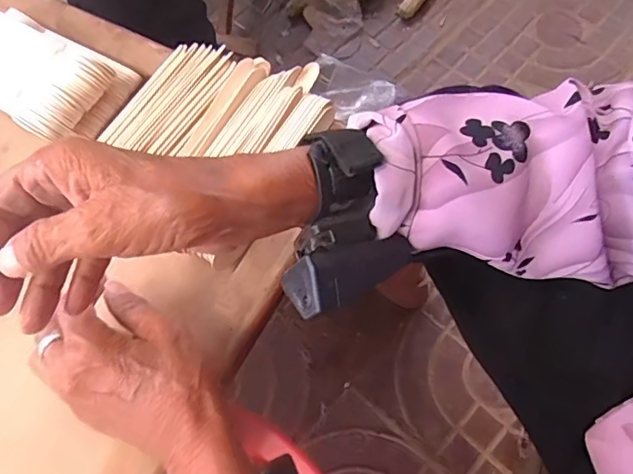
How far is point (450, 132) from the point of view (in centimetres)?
26.7

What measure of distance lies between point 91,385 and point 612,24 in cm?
114.1

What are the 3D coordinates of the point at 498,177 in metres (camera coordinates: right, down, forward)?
(0.096, -0.031, 0.266)

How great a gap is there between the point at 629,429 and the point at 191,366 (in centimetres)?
32.2

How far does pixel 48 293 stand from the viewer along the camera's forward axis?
0.898ft

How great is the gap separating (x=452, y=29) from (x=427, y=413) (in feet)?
2.42

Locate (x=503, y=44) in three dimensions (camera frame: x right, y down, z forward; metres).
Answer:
(0.370, -0.381, 0.993)

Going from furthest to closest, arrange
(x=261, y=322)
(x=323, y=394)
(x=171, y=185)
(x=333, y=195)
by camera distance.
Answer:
1. (x=323, y=394)
2. (x=261, y=322)
3. (x=333, y=195)
4. (x=171, y=185)

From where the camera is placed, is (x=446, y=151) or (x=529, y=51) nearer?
(x=446, y=151)

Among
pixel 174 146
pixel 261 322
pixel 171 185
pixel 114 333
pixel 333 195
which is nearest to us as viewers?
pixel 171 185

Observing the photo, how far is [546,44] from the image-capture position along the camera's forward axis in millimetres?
987

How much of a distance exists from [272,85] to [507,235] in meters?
0.24

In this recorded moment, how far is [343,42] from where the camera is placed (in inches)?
40.15

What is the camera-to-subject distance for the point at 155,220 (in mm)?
222

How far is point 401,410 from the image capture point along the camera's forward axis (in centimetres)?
74.7

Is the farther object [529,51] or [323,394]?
[529,51]

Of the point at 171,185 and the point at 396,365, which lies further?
the point at 396,365

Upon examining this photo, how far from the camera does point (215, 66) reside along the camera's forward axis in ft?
1.47

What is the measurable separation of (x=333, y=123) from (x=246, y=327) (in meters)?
0.18

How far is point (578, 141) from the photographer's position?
10.47 inches

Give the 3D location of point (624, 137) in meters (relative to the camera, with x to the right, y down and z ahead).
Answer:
(0.164, -0.053, 0.265)

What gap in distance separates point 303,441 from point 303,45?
28.51 inches

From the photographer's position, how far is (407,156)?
0.830 feet
